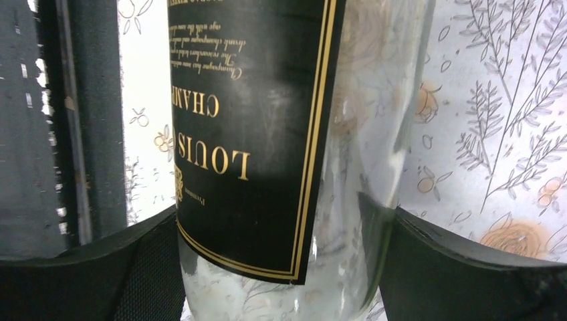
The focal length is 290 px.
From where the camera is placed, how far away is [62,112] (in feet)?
0.479

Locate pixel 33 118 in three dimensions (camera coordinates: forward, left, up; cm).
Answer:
(14.4, 12.7, 2.3)

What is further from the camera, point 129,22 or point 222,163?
point 129,22

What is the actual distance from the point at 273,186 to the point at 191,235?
33 millimetres

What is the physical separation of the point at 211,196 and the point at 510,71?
16.3 centimetres

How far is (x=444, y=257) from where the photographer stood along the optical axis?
0.073 metres

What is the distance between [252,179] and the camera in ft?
0.231

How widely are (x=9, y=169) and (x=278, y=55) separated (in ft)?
0.565

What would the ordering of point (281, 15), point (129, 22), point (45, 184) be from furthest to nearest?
1. point (45, 184)
2. point (129, 22)
3. point (281, 15)

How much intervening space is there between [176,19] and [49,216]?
0.152 m

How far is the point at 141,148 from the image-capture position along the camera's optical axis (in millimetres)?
153

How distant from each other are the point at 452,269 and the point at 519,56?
0.135 metres

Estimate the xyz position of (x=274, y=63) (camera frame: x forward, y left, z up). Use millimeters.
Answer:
(63, 3, 22)

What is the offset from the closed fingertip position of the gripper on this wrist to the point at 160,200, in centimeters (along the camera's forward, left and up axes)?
(1.3, 7.0, -0.2)

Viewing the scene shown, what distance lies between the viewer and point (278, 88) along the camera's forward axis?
0.064 meters

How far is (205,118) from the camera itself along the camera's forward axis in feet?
0.235

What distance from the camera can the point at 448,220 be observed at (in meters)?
0.174

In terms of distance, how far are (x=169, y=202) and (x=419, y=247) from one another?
0.429 ft

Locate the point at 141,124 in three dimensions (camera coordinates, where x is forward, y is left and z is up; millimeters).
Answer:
(149, 75, 21)

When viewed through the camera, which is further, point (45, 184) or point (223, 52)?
point (45, 184)

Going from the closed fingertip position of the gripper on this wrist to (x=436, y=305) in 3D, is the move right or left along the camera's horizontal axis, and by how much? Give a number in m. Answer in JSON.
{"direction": "right", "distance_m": 0.042}

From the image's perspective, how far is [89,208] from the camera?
0.166 m

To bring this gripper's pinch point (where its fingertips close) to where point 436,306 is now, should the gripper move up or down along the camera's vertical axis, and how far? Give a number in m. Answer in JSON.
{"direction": "down", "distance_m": 0.021}

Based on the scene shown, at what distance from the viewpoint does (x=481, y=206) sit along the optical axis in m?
0.172

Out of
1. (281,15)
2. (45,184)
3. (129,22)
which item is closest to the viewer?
(281,15)

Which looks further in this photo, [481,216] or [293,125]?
[481,216]

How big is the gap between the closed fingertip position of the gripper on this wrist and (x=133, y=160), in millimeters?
84
